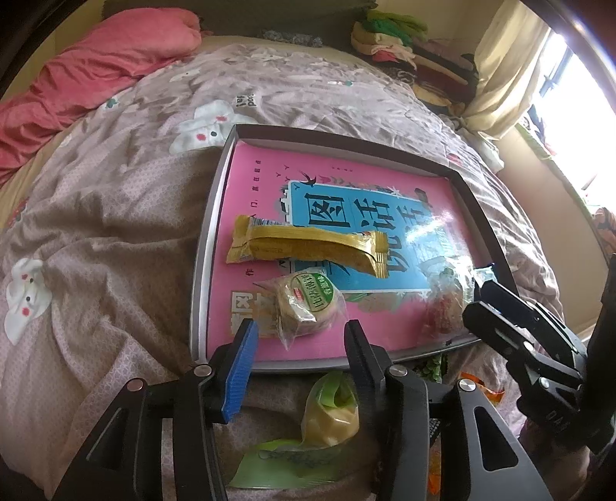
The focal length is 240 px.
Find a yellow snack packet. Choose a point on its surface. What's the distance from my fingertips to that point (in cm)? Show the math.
Where the fingertips would meet: pixel (302, 326), depth ≈ 13.1 cm
Yellow snack packet: pixel (257, 239), depth ≈ 15.6 cm
Ahead = object depth - fingertip depth = 15.6 - 13.1 = 2.5 cm
Right of the fingertips ≈ -3.0 cm
Down from the fingertips ≈ -5.1 cm
Distance = √(ahead² + right² + down²) = √(2.5² + (-3.0)² + (-5.1)²) = 6.4 cm
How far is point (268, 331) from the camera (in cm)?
14.6
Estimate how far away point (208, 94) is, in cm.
29.8
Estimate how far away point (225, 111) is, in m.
0.273
